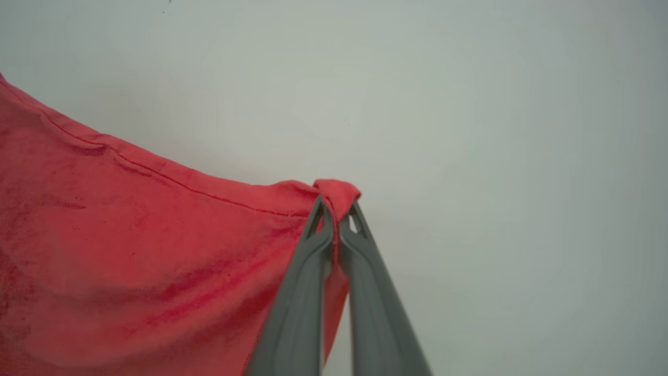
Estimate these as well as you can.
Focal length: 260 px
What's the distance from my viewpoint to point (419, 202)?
36.5 cm
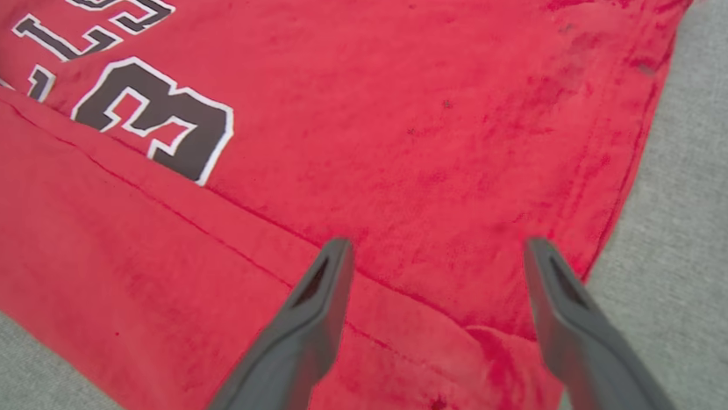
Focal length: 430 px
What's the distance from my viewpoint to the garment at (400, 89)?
18.7 cm
